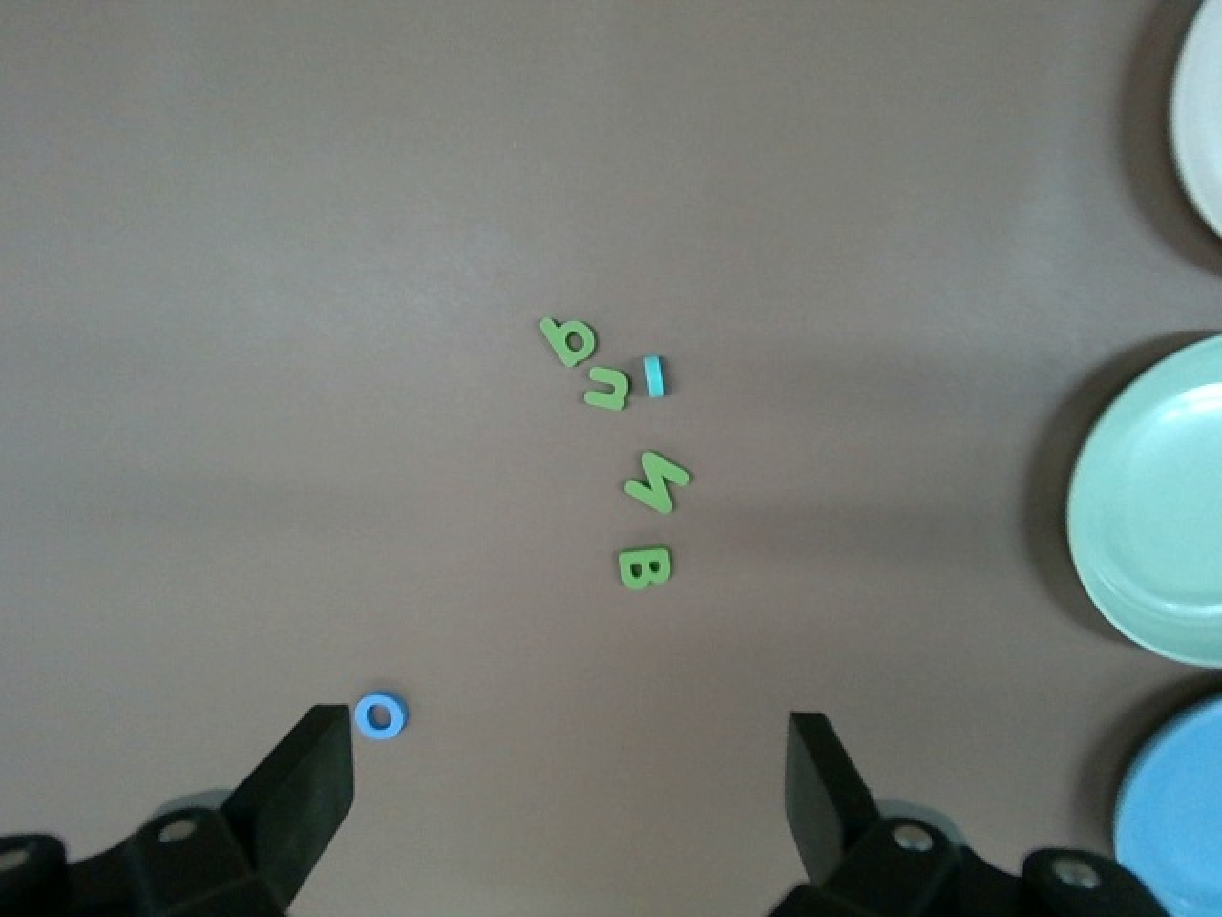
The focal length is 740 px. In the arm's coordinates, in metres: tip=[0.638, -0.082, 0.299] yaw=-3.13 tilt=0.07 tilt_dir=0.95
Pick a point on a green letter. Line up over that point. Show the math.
Green letter: at (659, 469)
Where the gripper would land: (621, 495)
Error right in the image: about 0.023 m
Error up in the image: about 0.018 m
Image right, in the arm's axes = (cos(yaw), sin(yaw)) = (cos(-3.13), sin(-3.13)) = (-1.000, -0.012)
Image up, in the arm's axes = (-sin(yaw), cos(yaw)) = (0.012, -1.000)
Move = error right * image right + error up * image up = 0.023 * (-1.000, -0.012) + 0.018 * (0.012, -1.000) = (-0.023, -0.018) m
Goal = tip + move = (0.638, -0.082) + (-0.023, -0.018) = (0.615, -0.100) m
Distance to move = sqrt((-0.023)^2 + (-0.018)^2) = 0.029 m
Lined up already (within 0.02 m)? 0.029 >= 0.02, so no
